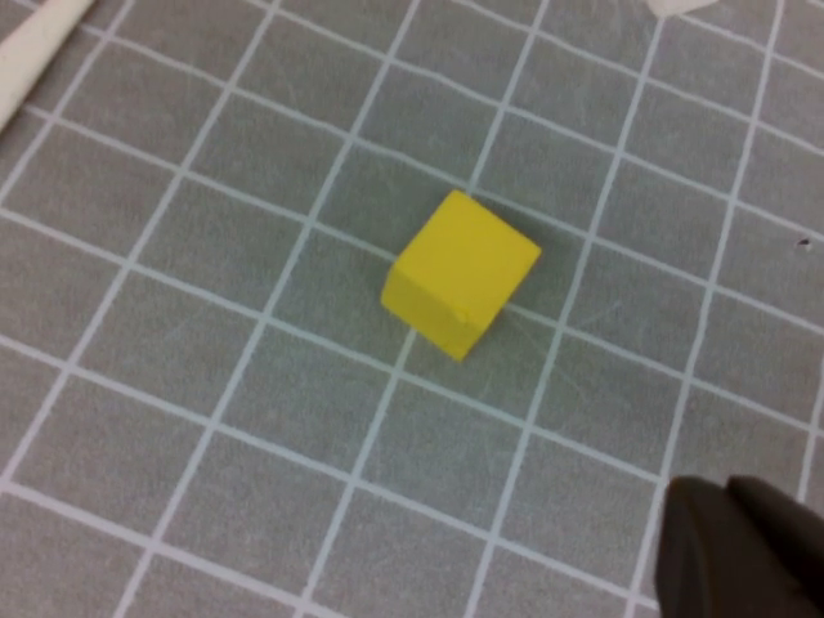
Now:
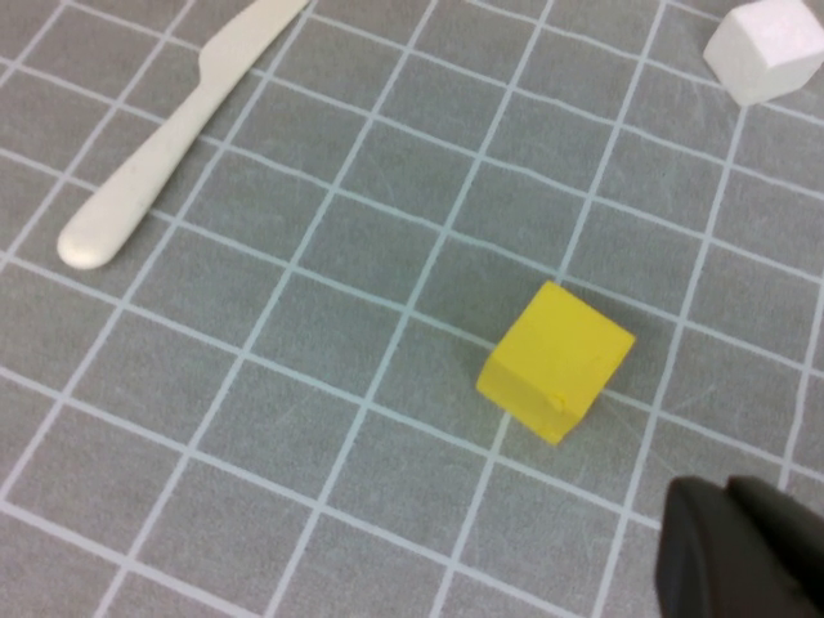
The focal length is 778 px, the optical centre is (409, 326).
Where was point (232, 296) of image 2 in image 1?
[116, 202]
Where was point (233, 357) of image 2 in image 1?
[117, 267]
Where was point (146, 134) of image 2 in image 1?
[18, 20]
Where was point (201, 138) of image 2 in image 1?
[81, 27]
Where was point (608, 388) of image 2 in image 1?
[514, 303]
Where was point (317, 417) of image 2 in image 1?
[211, 332]
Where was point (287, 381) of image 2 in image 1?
[178, 294]
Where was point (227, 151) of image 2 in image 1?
[110, 42]
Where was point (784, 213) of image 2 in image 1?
[696, 129]
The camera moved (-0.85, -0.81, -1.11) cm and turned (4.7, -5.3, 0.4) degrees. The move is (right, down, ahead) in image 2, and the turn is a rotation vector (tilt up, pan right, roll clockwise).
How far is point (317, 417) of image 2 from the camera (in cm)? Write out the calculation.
Match in image 1: (211, 332)
Lens distortion: small
Without the rotation = (211, 332) rotated by (-4.7, 5.3, -0.4) degrees = (286, 396)
Shift in x = 286 − 317 = -31 px
Pixels from centre = 286 − 409 = -123 px
Depth = (focal length × move right − pixels from centre × move ahead) / shift = (778 × (-0.85) − (-123) × (-1.11)) / (-31) = (-661.3 − 136.53) / (-31) = -797.83 / (-31) = 25.7 cm
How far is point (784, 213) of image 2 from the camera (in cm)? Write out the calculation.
Match in image 1: (696, 129)
Lens distortion: small
Without the rotation = (696, 129) rotated by (-4.7, 5.3, -0.4) degrees = (774, 187)
Shift in y = 187 − 213 = -26 px
Pixels from centre = 187 − 326 = -139 px
Depth = (focal length × move down − pixels from centre × move ahead) / shift = (778 × (-0.81) − (-139) × (-1.11)) / (-26) = (-630.18 − 154.29) / (-26) = -784.47 / (-26) = 30.2 cm
